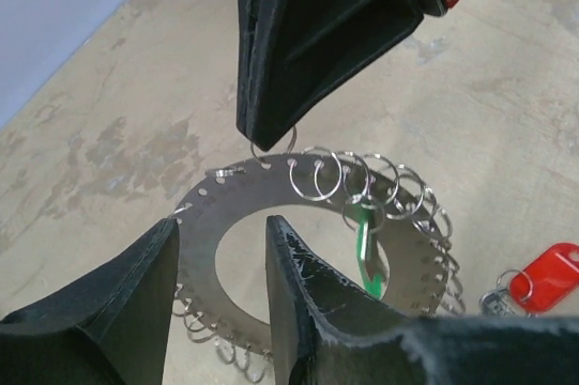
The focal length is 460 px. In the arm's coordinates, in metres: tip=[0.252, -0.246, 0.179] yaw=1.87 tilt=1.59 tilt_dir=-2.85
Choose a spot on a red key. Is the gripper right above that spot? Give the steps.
Red key: at (559, 270)
Spot straight below the gripper: (342, 379)
Offset right in the image ≈ 0.126 m
Offset up in the image ≈ 0.039 m
Image right, in the arm's axes = (cos(yaw), sin(yaw)) = (cos(1.87), sin(1.87)) = (-0.295, 0.956)
Image up, in the arm's axes = (-sin(yaw), cos(yaw)) = (-0.956, -0.295)
Move = offset right × image right + offset up × image up = 0.126 × (-0.295, 0.956) + 0.039 × (-0.956, -0.295) = (-0.074, 0.109) m
Target = tip + move = (0.252, -0.246) + (-0.074, 0.109) = (0.178, -0.137) m
Length of the move = √((-0.074)² + 0.109²) = 0.132 m
Lined up (within 0.02 m)? 0.132 ≥ 0.02, so no
